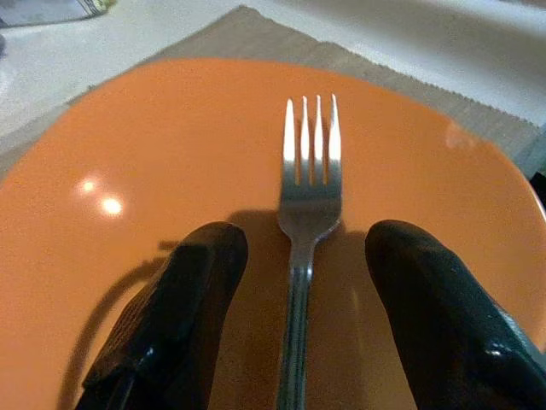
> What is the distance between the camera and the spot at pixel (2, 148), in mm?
It's roughly 224 millimeters from the lens.
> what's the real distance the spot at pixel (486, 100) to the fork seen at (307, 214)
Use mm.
Just about 112 millimeters.
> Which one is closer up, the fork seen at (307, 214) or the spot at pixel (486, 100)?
The fork seen at (307, 214) is in front.
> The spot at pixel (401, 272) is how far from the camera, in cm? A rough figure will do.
Depth: 8 centimeters.
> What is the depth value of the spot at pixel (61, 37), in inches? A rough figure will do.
The camera is 12 inches from the spot at pixel (61, 37).
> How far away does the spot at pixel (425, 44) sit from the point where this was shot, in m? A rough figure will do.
Its depth is about 0.18 meters.
